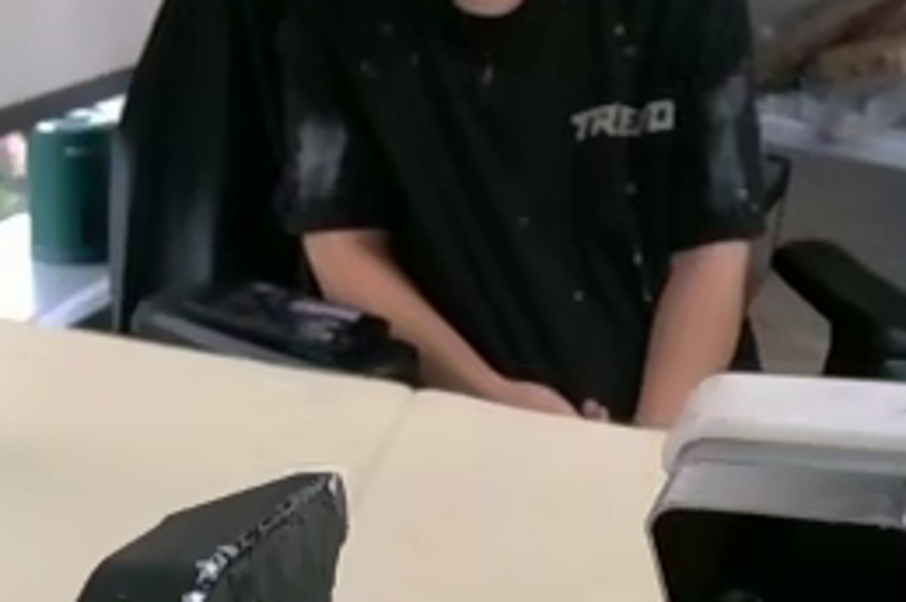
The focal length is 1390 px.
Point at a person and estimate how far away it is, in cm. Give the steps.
Position in the image: (501, 68)
Edge pixels: (285, 15), (746, 15)
Apparent size = 746 - 285 = 461 px
Real size ~ 38.7 cm
Depth = focal length * real size / apparent size = 1390 * 38.7 / 461 = 116.7 cm
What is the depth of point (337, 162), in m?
1.156
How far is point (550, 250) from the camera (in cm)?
115.6
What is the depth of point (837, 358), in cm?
127.6
